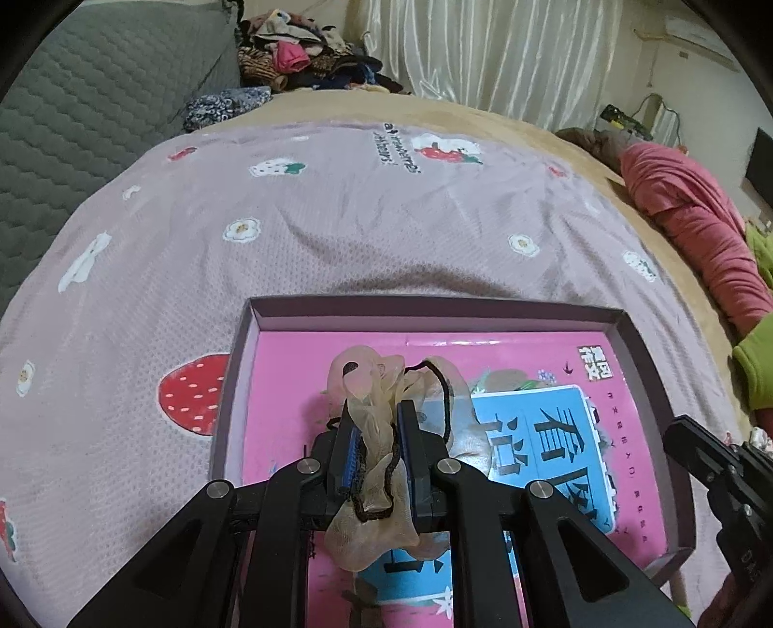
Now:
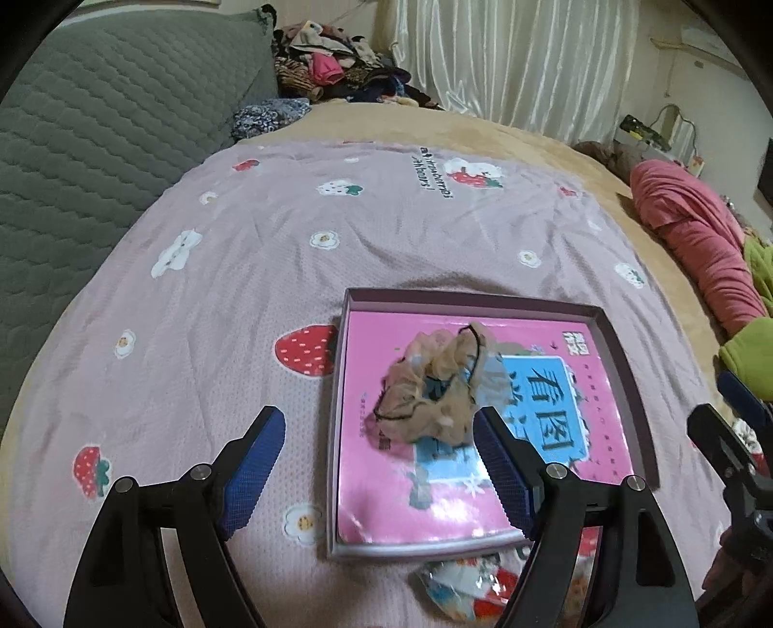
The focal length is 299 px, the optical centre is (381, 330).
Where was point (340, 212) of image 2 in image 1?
[270, 194]
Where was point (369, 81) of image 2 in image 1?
[337, 69]
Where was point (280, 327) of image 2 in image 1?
[169, 359]
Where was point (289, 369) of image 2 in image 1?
[174, 424]
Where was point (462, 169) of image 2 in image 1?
[433, 145]
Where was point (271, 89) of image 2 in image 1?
[231, 79]
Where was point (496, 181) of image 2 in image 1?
[475, 158]
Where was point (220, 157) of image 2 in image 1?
[160, 148]
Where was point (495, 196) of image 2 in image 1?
[473, 172]
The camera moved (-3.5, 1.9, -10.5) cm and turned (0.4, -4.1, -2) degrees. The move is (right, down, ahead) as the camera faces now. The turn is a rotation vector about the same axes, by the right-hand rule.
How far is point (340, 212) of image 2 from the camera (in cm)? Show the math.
In image 1: (270, 194)
Lens distortion: too large to triangulate
Depth ≈ 39.6 cm
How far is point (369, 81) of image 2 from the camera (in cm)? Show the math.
In image 1: (337, 69)
Lens distortion: too large to triangulate
Depth ≈ 117.5 cm
